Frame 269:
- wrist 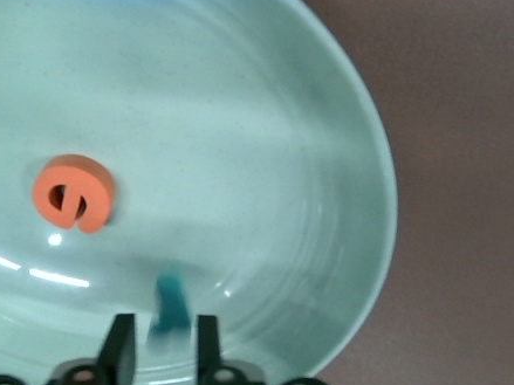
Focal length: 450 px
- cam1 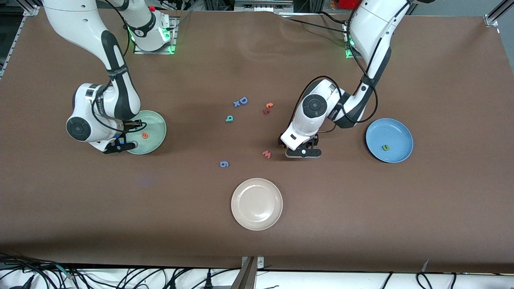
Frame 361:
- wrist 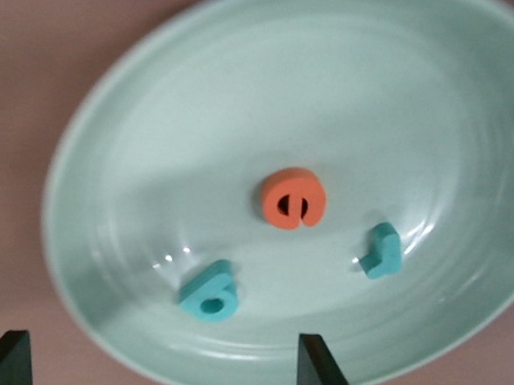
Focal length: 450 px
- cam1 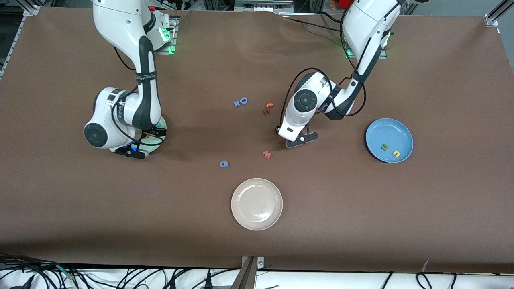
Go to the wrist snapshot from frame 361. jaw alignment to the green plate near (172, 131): 0.1 centimetres right and 7.6 centimetres up
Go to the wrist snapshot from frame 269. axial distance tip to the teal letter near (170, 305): 1.4 centimetres
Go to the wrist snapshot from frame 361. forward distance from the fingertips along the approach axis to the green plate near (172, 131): 1.4 centimetres
